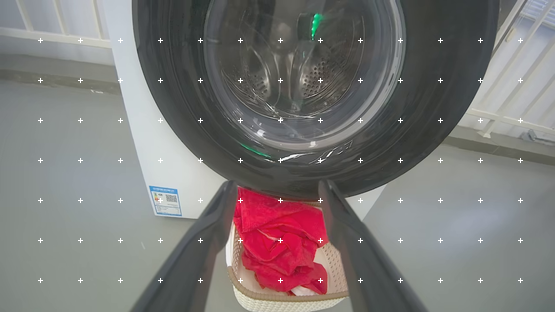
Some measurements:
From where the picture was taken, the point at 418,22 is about 0.302 m away.
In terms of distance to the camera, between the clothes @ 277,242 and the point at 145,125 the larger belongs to the clothes @ 277,242.
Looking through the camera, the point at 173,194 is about 0.522 m away.
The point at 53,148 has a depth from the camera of 0.614 m.
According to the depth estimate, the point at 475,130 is 1.426 m from the camera.
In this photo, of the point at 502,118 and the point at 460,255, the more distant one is the point at 502,118.
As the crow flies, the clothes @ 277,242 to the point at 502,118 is 1.824 m.
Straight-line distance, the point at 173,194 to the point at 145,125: 0.193 m.
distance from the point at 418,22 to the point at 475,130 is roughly 1.628 m
